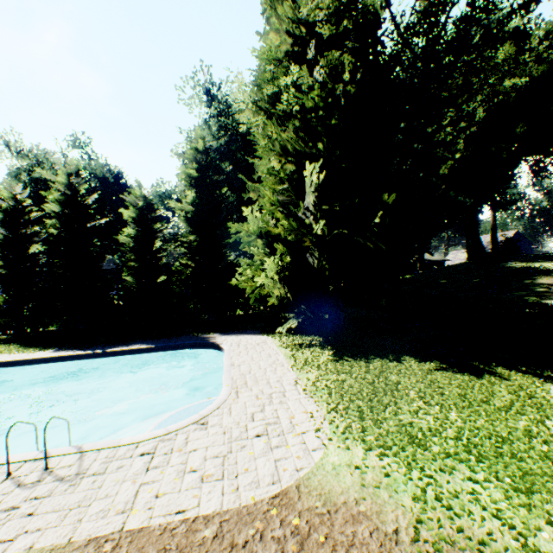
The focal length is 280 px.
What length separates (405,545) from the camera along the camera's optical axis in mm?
3711

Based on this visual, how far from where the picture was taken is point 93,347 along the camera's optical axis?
16531 mm

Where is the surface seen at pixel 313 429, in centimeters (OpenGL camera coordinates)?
(88, -363, -659)

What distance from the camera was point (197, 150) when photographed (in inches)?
958

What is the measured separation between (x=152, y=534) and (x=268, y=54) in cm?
1984

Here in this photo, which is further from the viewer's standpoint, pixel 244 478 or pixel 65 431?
pixel 65 431

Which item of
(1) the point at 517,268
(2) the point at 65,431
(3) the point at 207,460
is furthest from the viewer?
(1) the point at 517,268

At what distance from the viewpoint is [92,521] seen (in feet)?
14.4

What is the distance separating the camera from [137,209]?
76.5 feet

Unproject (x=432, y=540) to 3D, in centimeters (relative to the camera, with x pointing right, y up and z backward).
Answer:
(212, -359, -376)

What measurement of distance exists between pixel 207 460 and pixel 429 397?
617 centimetres

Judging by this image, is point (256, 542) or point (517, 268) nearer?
point (256, 542)

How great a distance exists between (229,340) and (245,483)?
11.7 metres

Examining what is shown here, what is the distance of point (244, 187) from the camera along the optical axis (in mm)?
35688

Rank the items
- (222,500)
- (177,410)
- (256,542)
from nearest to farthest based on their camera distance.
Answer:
(256,542) → (222,500) → (177,410)

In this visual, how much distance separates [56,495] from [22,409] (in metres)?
13.7

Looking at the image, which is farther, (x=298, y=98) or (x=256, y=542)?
(x=298, y=98)

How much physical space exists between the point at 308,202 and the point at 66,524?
12425 millimetres

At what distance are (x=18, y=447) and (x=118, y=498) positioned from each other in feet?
32.2

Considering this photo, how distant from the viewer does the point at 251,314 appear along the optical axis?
27.0m

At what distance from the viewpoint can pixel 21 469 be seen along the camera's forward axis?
5.75 meters

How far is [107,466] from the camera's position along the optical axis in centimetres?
569

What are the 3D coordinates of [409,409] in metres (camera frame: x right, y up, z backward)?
(3.42, -3.44, -7.13)
